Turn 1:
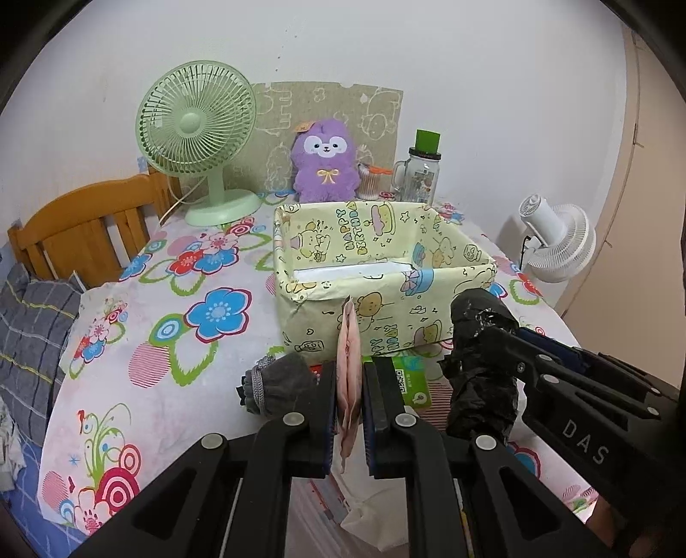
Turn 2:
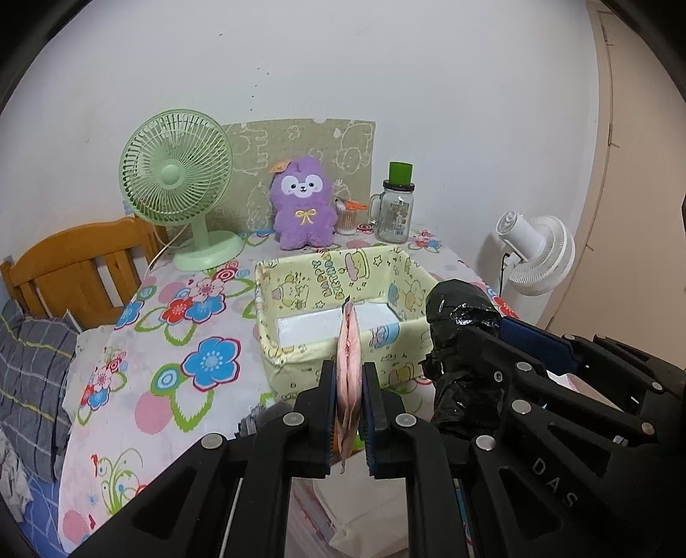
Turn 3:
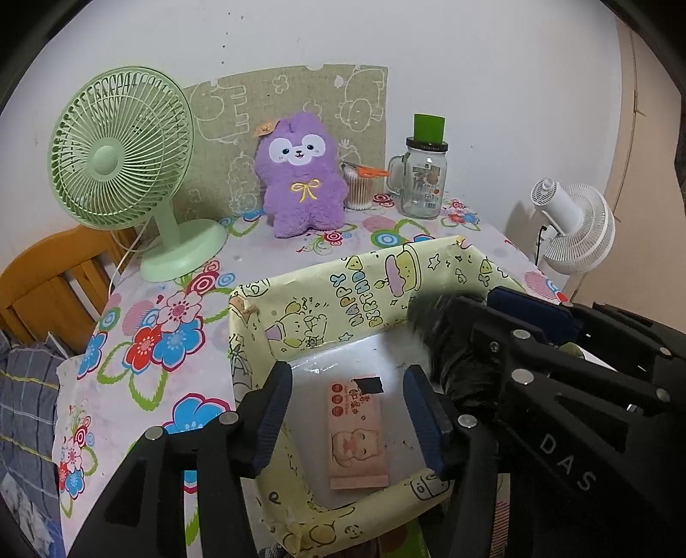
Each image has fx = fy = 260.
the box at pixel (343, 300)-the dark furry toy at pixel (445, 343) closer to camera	dark furry toy
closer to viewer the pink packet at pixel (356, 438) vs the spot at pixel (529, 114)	pink packet at pixel (356, 438)
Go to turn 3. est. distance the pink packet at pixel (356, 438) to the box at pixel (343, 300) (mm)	103
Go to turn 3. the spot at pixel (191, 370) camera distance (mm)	231
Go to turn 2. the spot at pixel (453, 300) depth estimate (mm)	145
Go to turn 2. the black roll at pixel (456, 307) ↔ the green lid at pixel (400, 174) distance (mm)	470
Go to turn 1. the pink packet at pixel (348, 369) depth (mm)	109
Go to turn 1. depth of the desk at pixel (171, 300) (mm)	294
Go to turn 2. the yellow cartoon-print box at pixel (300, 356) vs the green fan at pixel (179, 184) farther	green fan
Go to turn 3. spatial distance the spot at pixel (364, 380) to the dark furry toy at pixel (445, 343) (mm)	101
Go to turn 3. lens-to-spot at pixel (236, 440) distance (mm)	69
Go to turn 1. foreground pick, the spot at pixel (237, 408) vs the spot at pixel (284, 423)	spot at pixel (284, 423)
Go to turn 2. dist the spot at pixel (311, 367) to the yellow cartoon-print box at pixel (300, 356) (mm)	20
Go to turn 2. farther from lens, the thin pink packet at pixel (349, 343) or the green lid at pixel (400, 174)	green lid
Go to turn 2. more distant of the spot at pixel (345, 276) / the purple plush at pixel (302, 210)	purple plush at pixel (302, 210)
